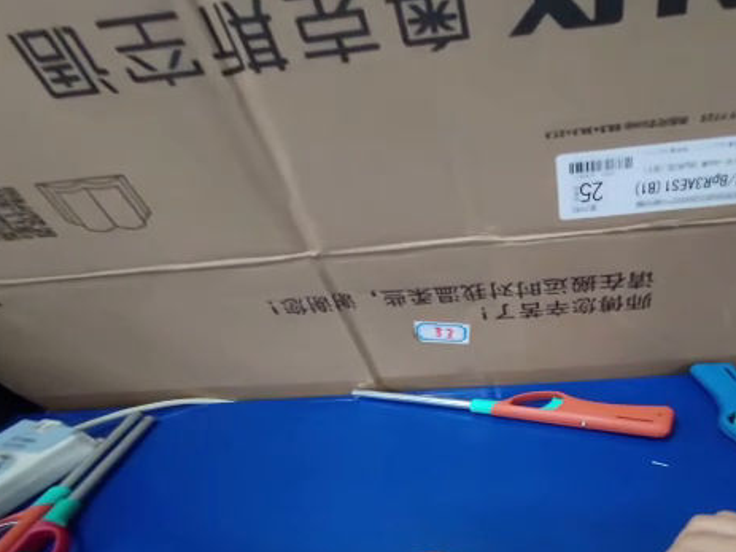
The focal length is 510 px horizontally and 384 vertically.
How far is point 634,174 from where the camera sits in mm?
308

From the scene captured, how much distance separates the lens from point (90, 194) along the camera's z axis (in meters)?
0.41

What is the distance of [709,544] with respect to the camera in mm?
169

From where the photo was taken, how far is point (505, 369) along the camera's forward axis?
0.43 m

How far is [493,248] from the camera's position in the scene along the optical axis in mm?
356

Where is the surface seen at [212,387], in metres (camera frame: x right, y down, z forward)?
(-0.142, 0.137, 0.510)

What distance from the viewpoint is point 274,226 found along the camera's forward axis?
39.3 centimetres

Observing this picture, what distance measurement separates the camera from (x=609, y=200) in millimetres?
318

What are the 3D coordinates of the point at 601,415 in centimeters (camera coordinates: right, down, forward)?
(16.5, 12.6, 32.8)

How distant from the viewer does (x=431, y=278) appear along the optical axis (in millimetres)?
384

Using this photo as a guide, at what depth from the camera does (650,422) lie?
30.8 cm

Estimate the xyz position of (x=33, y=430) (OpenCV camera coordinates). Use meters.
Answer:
(-0.271, 0.174, 0.479)
